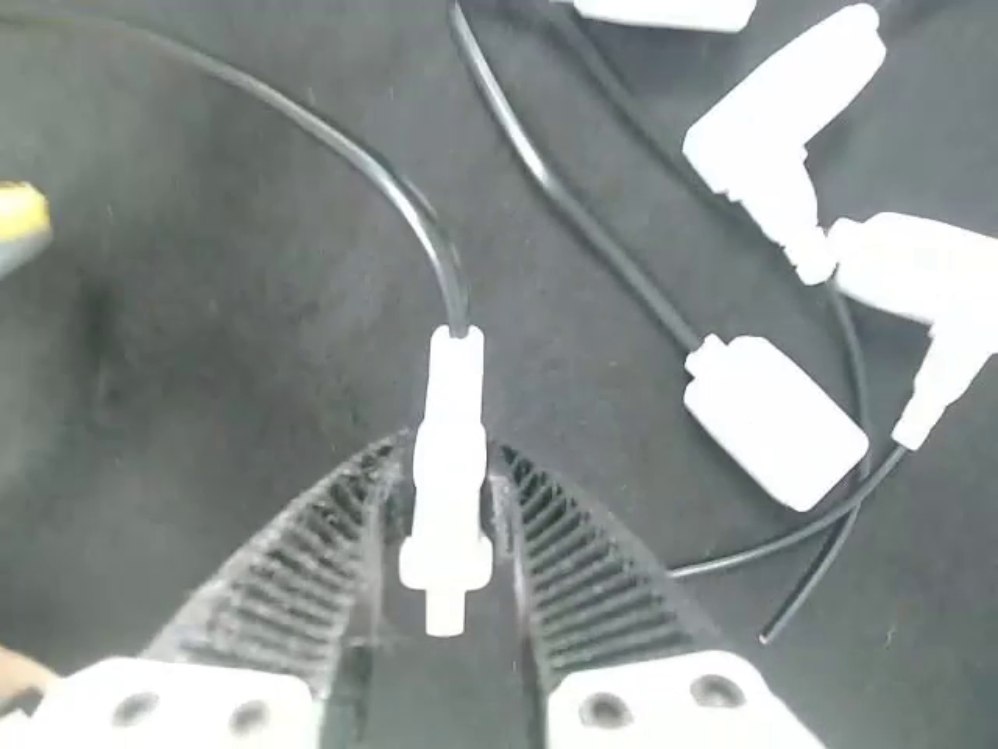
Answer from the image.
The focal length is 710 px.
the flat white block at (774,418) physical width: 32 millimeters
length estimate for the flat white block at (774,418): 55 millimeters
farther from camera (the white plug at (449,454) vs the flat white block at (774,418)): The flat white block
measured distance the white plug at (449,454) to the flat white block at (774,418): 125 millimeters
